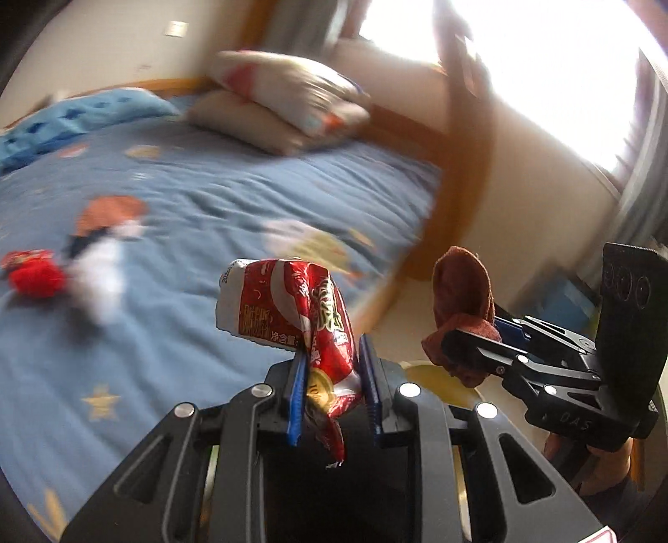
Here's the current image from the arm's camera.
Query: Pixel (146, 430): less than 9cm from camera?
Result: no
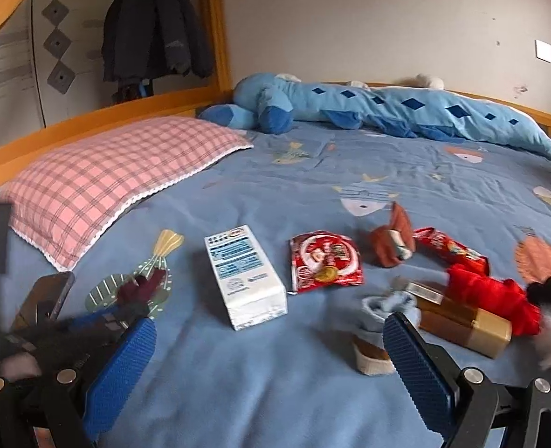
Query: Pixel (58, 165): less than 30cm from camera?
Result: no
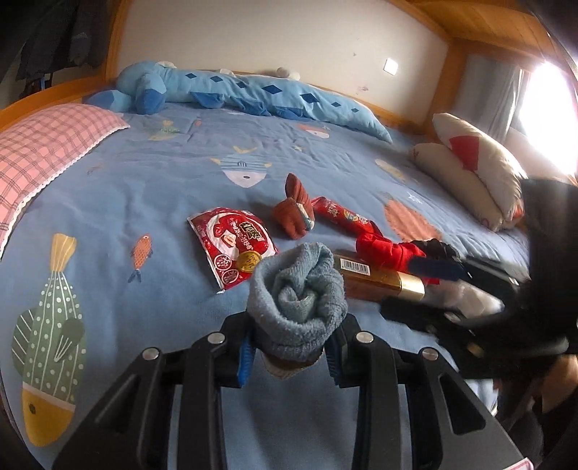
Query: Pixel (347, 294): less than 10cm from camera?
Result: no
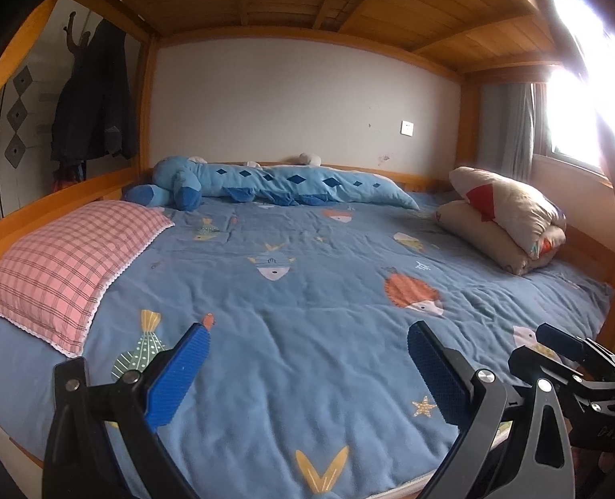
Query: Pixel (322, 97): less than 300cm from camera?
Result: yes
